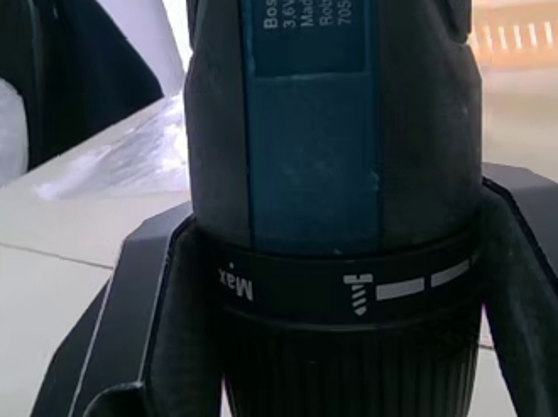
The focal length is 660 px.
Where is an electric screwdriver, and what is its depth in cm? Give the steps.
Position in the image: (333, 93)
Edge pixels: (188, 127), (479, 116)
Span in pixels = √((479 − 188)² + (127 − 116)²) = 291 px
Physical span ≈ 3.4 cm
Distance = focal length × physical span ÷ span in pixels = 660 × 3.4 ÷ 291 = 7.7 cm
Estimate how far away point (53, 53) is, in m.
0.93
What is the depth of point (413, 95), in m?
0.07
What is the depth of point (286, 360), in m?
0.08
